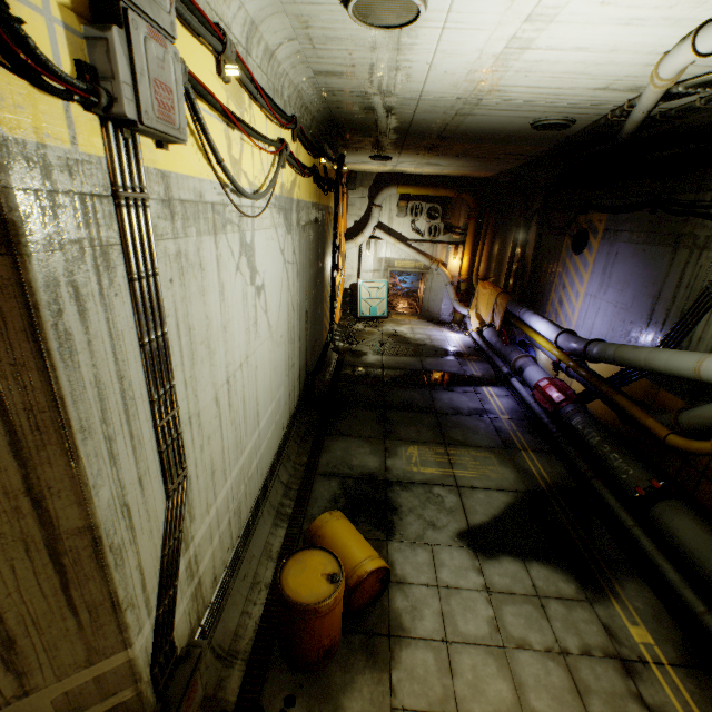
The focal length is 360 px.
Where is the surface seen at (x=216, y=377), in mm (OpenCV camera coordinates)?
(-1485, 231, 3787)

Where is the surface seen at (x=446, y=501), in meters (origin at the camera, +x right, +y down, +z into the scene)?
(1.79, 2.87, 7.04)

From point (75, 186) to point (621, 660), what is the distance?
24.3ft

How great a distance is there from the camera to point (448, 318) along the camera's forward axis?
19.4 metres

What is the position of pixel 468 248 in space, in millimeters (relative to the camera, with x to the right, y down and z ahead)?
(5660, -5381, 17844)

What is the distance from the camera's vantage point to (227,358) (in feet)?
13.3

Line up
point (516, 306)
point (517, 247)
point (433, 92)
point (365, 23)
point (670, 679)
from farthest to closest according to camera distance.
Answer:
point (517, 247) → point (516, 306) → point (433, 92) → point (670, 679) → point (365, 23)

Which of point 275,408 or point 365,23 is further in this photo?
point 275,408

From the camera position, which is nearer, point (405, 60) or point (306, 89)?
point (405, 60)

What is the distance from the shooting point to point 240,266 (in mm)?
4238

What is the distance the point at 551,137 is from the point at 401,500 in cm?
909

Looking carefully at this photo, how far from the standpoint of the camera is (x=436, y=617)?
16.3ft

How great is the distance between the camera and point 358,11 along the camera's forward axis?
3662mm

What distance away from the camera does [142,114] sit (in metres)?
2.05

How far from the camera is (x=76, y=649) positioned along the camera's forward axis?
2430 mm

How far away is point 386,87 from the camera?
5934 millimetres

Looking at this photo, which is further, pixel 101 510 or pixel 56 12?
pixel 101 510

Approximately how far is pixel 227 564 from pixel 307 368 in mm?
5500

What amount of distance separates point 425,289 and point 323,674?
17588 mm

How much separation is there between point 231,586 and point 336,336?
1144 centimetres

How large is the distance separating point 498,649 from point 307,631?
8.55ft

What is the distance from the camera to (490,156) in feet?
37.6

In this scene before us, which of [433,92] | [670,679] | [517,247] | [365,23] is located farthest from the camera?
[517,247]
